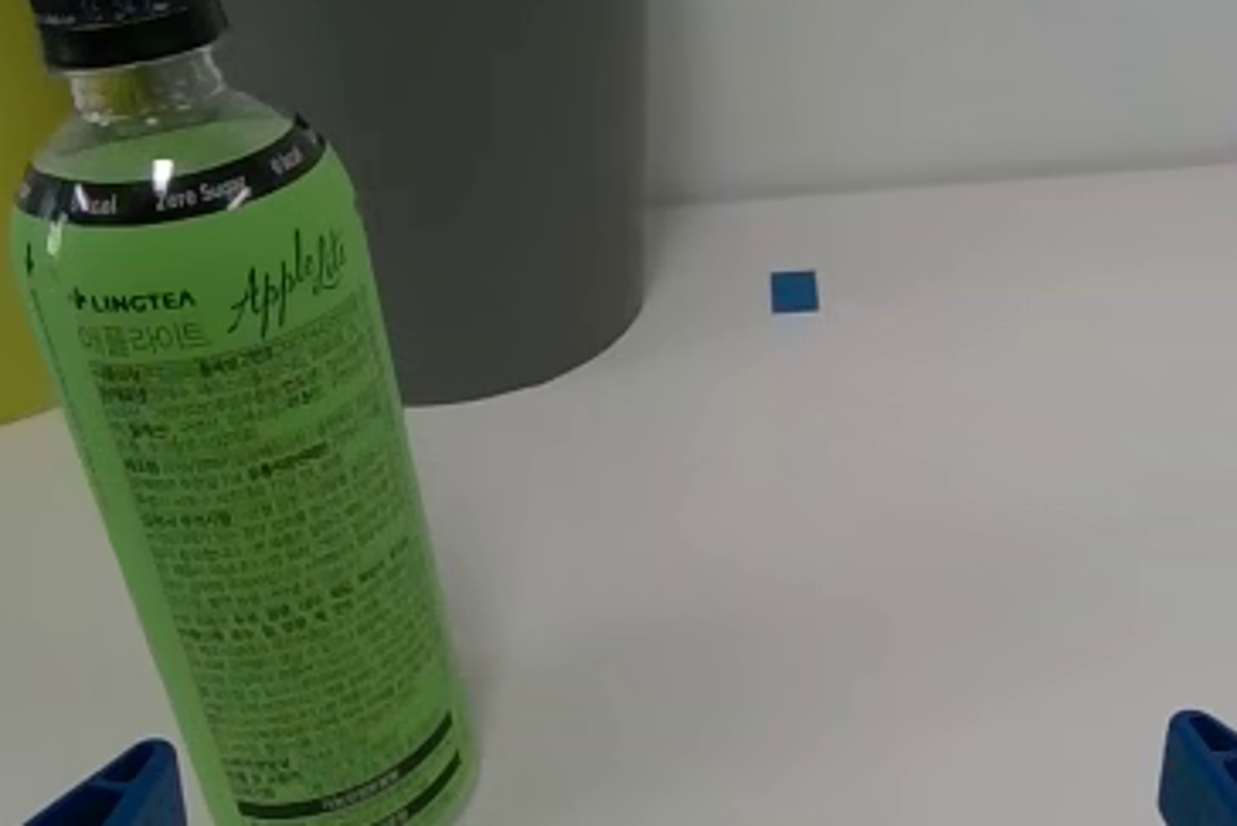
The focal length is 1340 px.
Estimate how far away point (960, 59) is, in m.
0.616
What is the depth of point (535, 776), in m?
0.324
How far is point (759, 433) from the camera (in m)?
0.457
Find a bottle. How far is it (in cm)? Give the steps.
Pixel: (232, 413)
Edges: (74, 438), (388, 348)
Span in the image = √((388 − 74)² + (438 − 348)²) = 327 px
Real span ≈ 6.0 cm
Distance = focal length × real span ÷ span in the image = 1340 × 6.0 ÷ 327 = 24.6 cm
